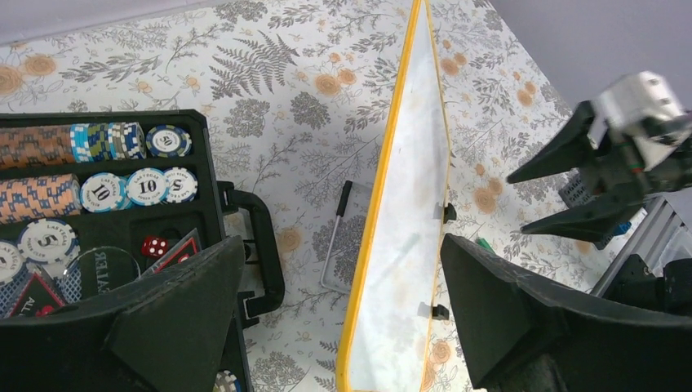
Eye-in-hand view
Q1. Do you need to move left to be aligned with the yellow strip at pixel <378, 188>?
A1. No.

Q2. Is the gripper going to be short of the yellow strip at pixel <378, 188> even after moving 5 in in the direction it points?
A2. No.

